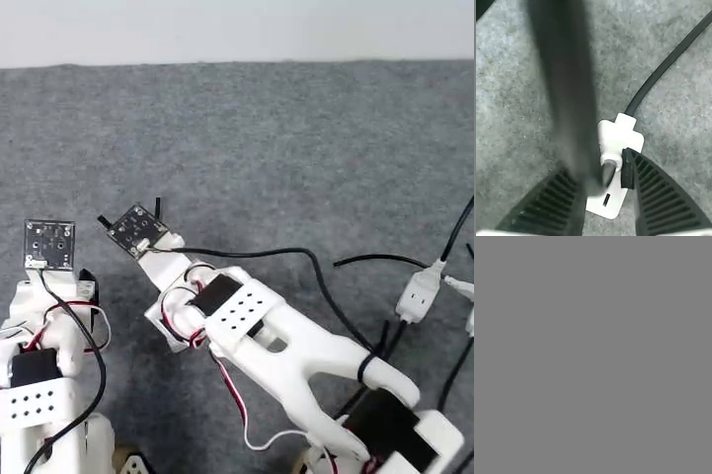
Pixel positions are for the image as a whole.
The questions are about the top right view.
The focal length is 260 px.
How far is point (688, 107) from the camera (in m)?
0.16
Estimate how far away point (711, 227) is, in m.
0.08
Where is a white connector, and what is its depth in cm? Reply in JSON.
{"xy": [619, 138], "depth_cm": 14.0}
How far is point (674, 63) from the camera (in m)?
0.16
